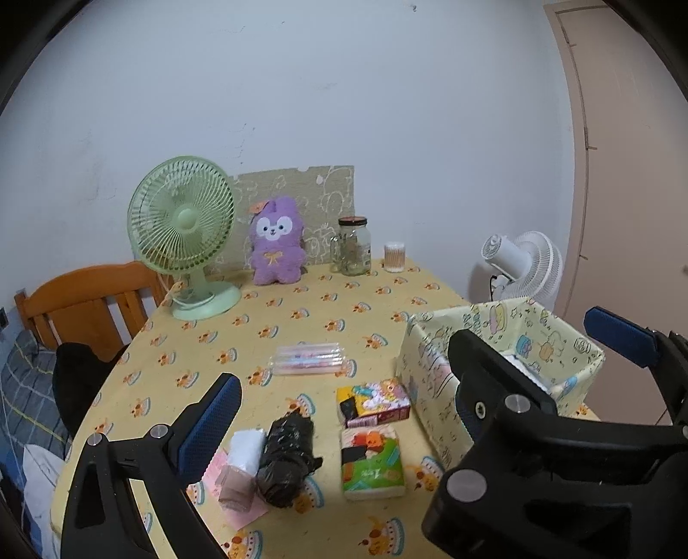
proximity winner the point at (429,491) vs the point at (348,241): point at (429,491)
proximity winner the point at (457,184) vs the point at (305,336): point at (305,336)
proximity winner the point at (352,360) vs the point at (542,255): point at (352,360)
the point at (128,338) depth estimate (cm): 69.0
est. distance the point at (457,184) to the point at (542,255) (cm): 35.9
